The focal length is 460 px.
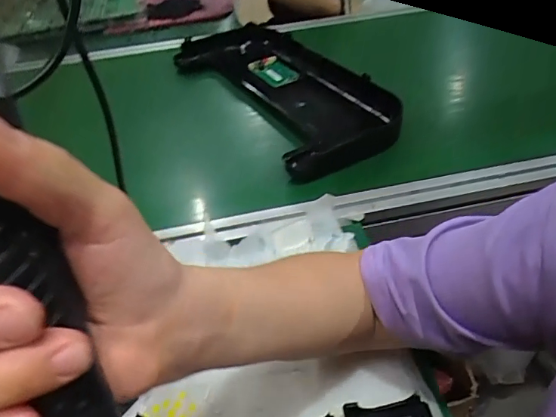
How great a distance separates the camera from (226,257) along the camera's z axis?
493 millimetres

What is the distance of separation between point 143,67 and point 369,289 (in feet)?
2.358

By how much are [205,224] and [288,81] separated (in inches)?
14.11

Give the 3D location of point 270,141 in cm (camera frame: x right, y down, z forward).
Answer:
(-1.1, -10.7, 72.6)

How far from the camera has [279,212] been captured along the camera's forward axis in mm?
551

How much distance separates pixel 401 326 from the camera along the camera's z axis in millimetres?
328

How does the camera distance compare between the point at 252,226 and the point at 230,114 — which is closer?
the point at 252,226

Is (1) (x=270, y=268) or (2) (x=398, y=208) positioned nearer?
(1) (x=270, y=268)

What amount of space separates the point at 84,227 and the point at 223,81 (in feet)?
2.307

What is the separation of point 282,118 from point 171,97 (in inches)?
10.52

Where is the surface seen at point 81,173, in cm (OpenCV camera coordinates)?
(-5.9, -1.1, 13.7)

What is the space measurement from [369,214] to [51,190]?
1.479ft

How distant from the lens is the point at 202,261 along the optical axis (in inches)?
19.41

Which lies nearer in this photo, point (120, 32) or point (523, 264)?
point (523, 264)

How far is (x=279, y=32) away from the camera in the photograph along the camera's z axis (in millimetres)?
916

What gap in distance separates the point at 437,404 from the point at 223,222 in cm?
30.1

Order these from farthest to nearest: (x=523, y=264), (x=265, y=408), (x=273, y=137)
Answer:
(x=273, y=137) > (x=265, y=408) > (x=523, y=264)

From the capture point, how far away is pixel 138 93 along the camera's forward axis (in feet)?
2.954

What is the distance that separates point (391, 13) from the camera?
89.8 cm

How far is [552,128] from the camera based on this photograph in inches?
41.94

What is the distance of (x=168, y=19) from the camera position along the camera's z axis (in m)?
1.063

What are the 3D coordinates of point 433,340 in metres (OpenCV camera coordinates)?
(0.110, 0.093, 0.322)

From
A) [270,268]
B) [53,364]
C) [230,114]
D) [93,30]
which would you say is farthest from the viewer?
[93,30]
